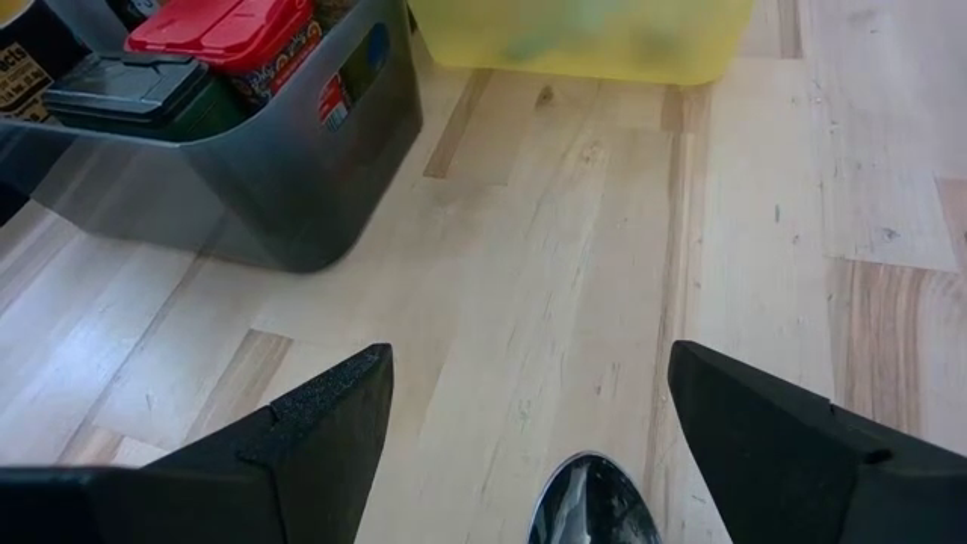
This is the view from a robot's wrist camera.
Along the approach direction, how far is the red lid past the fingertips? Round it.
4 in.
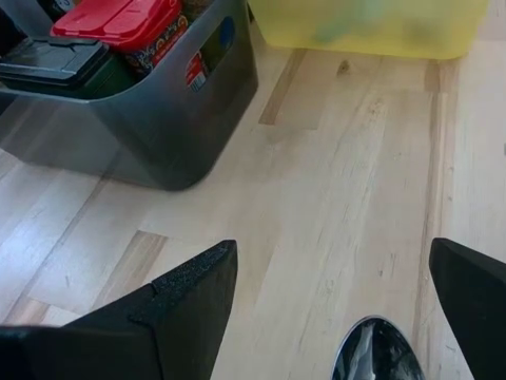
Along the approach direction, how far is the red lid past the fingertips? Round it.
4 in.
